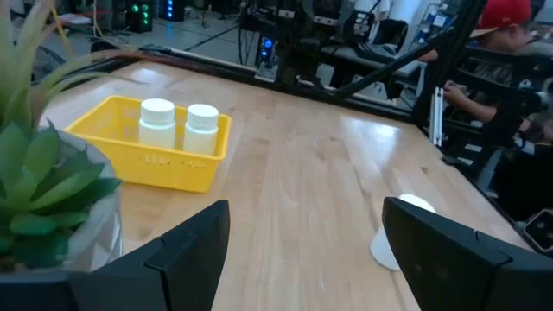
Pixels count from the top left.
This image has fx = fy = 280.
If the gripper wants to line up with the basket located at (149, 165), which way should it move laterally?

left

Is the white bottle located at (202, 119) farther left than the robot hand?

yes

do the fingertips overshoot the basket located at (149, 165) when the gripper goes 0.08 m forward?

no

